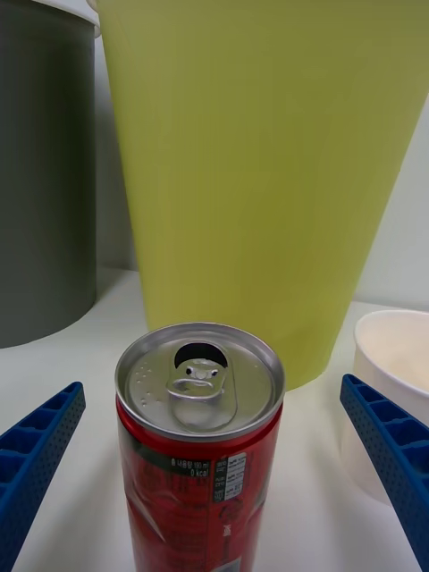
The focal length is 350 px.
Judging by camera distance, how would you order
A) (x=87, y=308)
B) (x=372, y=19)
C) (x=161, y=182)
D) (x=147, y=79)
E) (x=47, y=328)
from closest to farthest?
(x=372, y=19) → (x=147, y=79) → (x=161, y=182) → (x=47, y=328) → (x=87, y=308)

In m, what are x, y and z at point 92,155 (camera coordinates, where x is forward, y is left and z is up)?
(0.281, 0.097, 0.106)

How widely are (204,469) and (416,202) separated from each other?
0.328 metres

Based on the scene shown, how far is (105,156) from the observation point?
0.353 m

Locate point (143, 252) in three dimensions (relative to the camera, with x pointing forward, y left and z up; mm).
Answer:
(234, 46, 23)

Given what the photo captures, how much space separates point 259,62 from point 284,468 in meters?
0.201

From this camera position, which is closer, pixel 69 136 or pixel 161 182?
pixel 161 182

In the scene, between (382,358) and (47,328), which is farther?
(47,328)

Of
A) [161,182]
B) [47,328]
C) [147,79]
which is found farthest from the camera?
[47,328]

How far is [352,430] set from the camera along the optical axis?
188 mm

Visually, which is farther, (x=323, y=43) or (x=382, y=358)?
(x=382, y=358)

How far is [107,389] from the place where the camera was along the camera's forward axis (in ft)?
0.792

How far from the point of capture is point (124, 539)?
15.8cm

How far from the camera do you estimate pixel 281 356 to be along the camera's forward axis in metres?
0.230

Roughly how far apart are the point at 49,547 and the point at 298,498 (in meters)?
0.120

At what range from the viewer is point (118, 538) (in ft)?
0.520

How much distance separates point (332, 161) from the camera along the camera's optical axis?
0.167 m

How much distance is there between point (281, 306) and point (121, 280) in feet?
0.755

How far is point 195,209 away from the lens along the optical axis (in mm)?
184

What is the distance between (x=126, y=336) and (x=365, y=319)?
19.2 centimetres

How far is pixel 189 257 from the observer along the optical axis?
20.2 centimetres

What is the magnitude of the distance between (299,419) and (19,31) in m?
0.281

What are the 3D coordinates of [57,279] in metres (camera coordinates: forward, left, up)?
(0.279, 0.124, 0.006)
